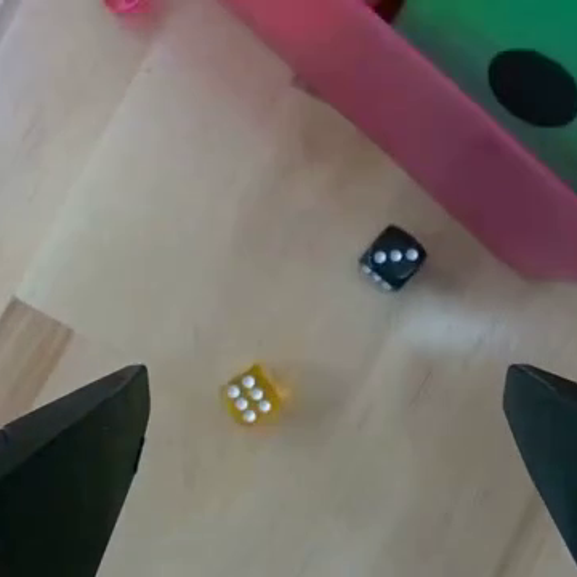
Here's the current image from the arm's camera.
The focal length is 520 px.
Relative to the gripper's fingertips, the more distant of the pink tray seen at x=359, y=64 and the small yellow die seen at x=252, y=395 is the pink tray.
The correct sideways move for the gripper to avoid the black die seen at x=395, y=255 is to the left.
